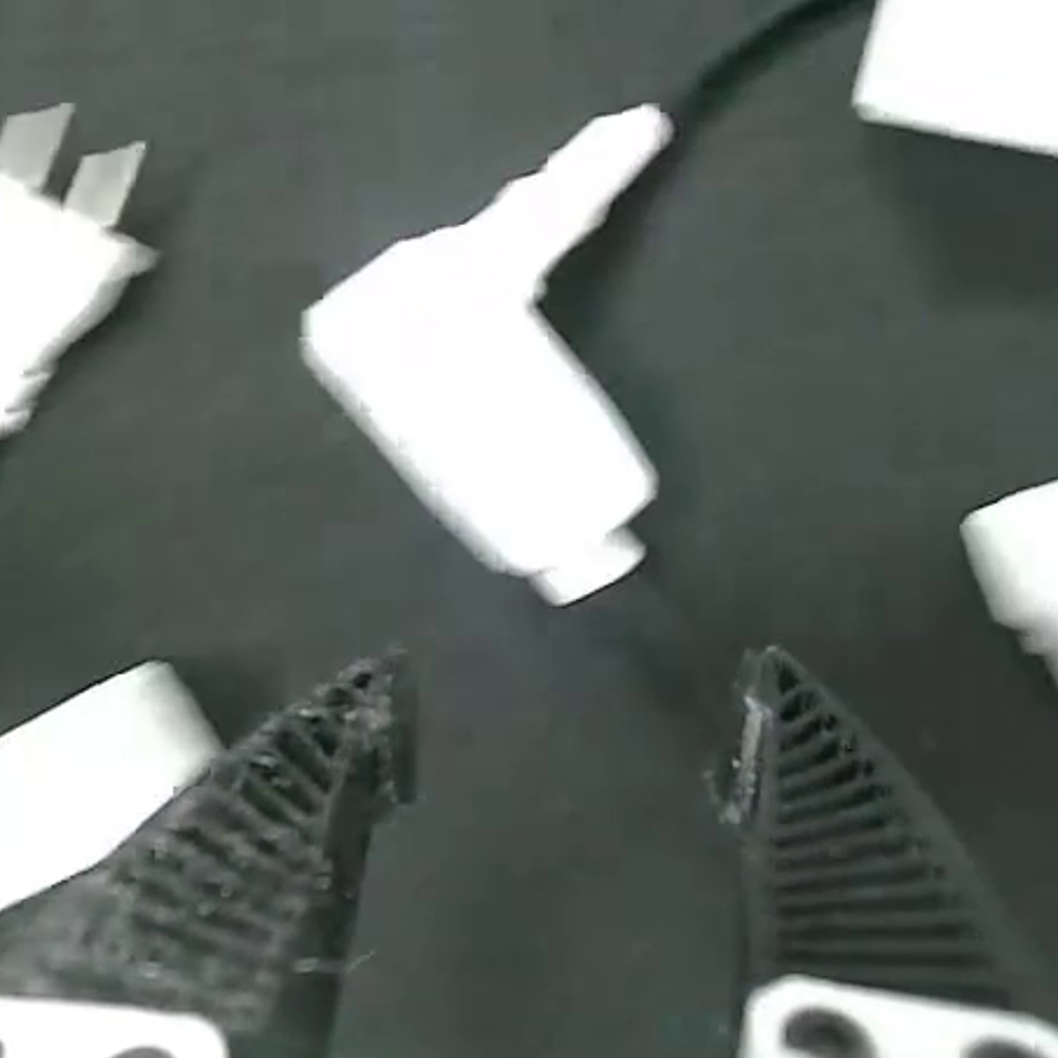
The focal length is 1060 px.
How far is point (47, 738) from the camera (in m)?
0.151
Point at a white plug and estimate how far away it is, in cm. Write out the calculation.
Position in the image: (434, 349)
Endpoints: (473, 217), (648, 500)
Size in pixels = √((648 - 473)² + (500 - 217)²) = 333 px
Real size ≈ 5.0 cm
Distance = focal length · real size / size in pixels = 1060 · 5.0 / 333 = 15.9 cm
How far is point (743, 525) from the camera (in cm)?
17.5
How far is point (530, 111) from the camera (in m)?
0.170
